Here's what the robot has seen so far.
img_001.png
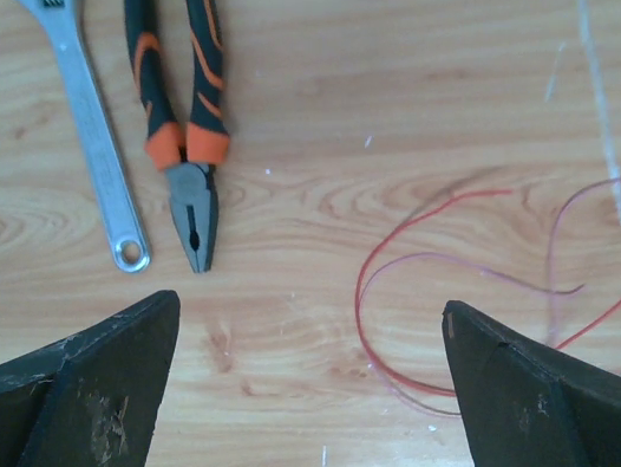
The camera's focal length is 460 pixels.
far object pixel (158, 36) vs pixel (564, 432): Pixel (158, 36).
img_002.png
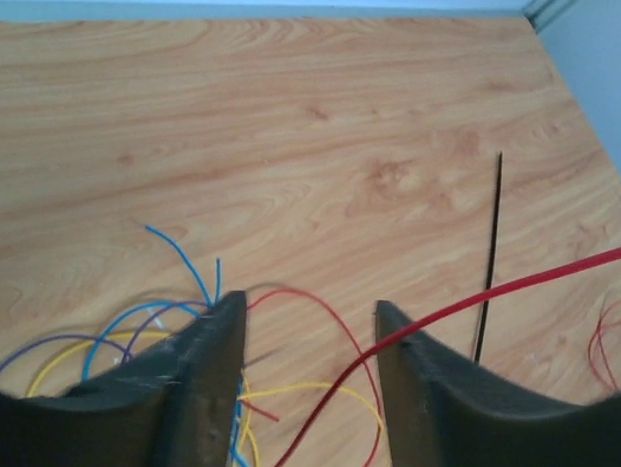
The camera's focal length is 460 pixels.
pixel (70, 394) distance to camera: 7.0cm.
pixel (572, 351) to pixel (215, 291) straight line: 31.3cm.
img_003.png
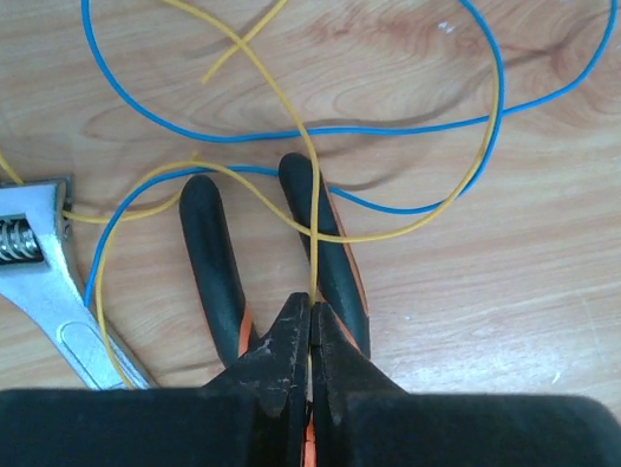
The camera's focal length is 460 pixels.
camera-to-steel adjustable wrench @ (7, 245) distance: 15.6cm.
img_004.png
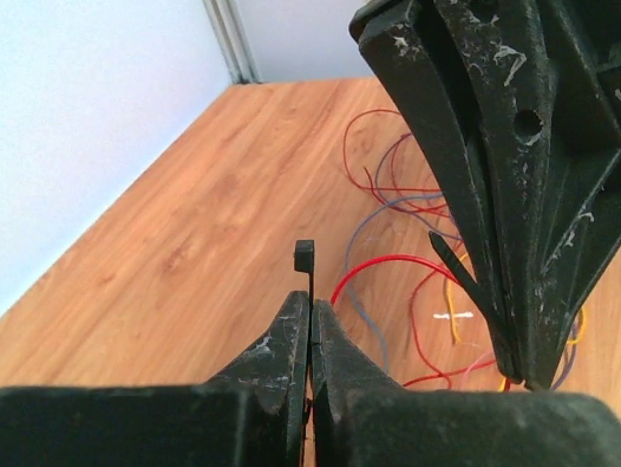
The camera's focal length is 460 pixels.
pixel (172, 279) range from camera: 41.7cm.
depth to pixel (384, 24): 13.6cm.
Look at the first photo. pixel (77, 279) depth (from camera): 32.0cm.
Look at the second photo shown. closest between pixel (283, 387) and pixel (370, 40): Pixel (283, 387).
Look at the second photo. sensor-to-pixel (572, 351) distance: 38.8cm.
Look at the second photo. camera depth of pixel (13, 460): 4.3cm.
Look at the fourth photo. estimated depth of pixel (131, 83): 58.6cm.
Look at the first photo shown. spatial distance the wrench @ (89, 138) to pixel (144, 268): 9.4cm.
